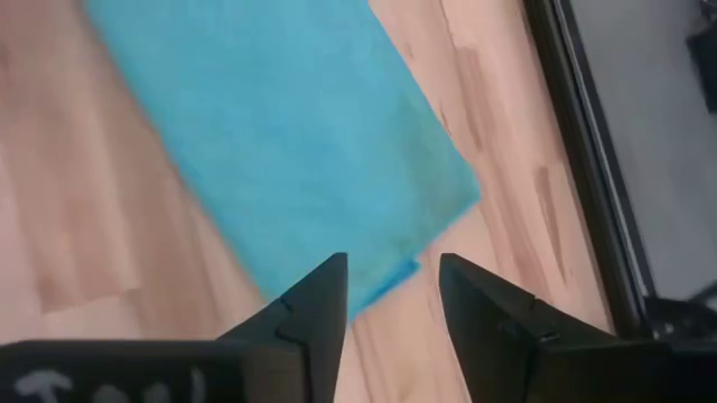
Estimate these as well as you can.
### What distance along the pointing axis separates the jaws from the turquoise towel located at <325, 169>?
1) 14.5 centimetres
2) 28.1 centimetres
1) 14.5 centimetres

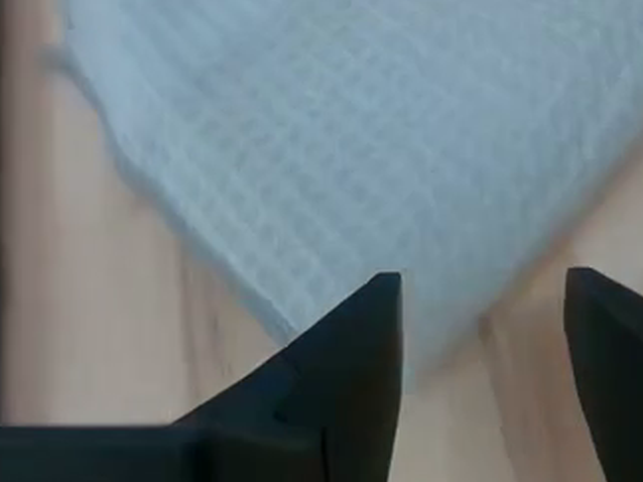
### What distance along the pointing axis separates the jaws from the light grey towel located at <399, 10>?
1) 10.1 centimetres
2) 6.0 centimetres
1) 10.1 centimetres

